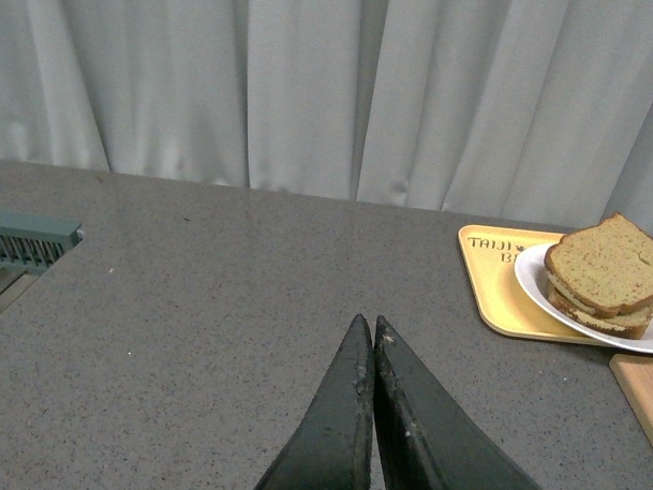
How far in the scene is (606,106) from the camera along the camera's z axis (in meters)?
0.59

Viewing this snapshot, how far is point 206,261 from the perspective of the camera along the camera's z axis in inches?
22.00

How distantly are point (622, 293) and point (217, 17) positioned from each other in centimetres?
60.9

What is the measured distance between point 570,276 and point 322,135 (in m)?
0.40

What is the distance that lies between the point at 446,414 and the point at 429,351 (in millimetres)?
401

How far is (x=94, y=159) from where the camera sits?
749 millimetres

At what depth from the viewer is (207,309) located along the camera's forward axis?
1.584 ft

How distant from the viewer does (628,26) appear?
534 millimetres

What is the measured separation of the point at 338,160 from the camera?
0.69 m

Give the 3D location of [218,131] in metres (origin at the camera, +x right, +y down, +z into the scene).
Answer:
(-0.175, -0.184, 0.693)

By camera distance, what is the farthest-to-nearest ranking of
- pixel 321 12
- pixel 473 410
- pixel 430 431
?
pixel 321 12 → pixel 473 410 → pixel 430 431

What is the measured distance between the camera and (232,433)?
0.36m

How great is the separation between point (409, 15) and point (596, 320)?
426 mm

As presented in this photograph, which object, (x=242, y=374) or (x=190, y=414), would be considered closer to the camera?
(x=190, y=414)

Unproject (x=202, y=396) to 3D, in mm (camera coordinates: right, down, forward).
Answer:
(-114, 138, 387)

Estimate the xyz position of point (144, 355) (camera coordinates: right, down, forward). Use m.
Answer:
(-0.182, 0.110, 0.422)

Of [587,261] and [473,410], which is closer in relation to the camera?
[473,410]

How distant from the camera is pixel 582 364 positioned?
44.8 centimetres

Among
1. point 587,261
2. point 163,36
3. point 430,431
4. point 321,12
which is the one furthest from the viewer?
point 163,36

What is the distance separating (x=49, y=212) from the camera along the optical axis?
2.096 ft

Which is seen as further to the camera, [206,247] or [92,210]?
[92,210]

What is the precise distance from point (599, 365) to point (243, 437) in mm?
372

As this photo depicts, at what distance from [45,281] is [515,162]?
654 millimetres
